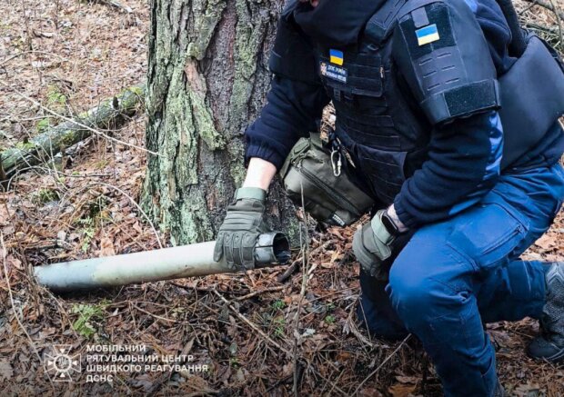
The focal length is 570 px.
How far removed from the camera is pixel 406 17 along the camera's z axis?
6.41 feet

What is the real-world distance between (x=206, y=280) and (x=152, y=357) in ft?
1.80

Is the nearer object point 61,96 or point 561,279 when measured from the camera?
point 561,279

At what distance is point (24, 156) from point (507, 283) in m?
3.37

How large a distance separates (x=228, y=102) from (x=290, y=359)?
1.37 meters

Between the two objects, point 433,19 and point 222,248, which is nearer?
point 433,19

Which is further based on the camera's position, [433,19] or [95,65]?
[95,65]

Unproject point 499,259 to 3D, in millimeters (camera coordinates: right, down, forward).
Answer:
(836, 234, 2176)

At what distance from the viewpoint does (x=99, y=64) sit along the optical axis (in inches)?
230

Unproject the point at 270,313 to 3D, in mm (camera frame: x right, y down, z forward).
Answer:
(-60, 605, 2971)

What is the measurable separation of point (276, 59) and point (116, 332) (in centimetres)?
158

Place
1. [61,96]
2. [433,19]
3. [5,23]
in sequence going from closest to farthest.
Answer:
[433,19] → [61,96] → [5,23]

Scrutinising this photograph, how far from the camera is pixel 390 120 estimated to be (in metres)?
2.20

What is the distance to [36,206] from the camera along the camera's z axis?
3670mm

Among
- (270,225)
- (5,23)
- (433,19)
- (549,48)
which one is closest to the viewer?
(433,19)

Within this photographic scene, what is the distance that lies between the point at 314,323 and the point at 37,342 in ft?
4.60

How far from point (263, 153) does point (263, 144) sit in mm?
38

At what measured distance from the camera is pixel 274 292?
3.10 metres

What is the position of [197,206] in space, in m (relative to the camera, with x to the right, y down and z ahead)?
(-0.48, 0.05, 3.25)

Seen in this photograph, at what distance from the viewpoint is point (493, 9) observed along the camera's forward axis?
204cm

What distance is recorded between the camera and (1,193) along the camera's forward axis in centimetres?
386

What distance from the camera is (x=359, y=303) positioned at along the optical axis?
2998mm

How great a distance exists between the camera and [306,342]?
2826 millimetres
